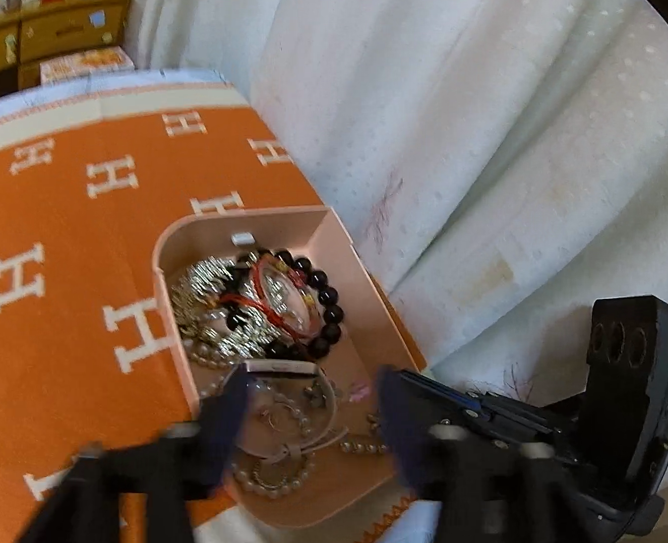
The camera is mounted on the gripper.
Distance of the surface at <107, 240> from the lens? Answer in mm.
approximately 177 mm
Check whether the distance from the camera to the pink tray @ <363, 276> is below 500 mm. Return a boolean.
true
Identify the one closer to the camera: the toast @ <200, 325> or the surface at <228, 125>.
I don't see the toast anywhere in the frame.
